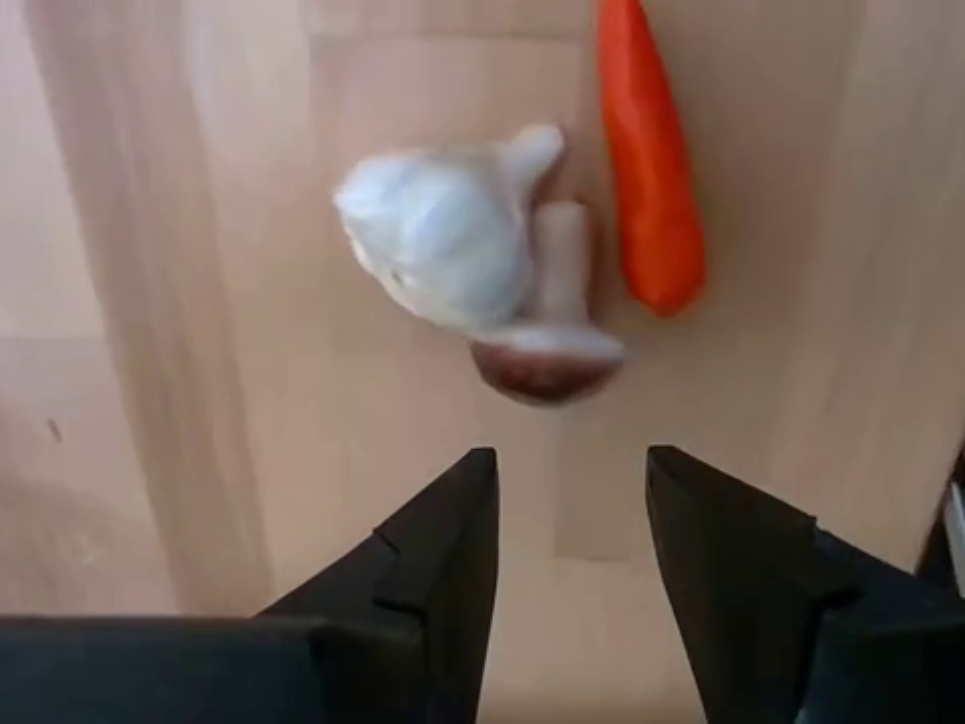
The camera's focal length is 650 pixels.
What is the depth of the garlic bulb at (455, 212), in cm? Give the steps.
True size ≈ 2.7 cm
Edge pixels: (444, 149), (478, 329)
Size in pixels = √((478 − 444)² + (329 − 149)²) = 183 px
Distance = focal length × true size / size in pixels = 650 × 2.7 / 183 = 9.6 cm
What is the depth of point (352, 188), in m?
0.095
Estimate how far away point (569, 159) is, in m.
0.116
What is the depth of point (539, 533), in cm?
15.1
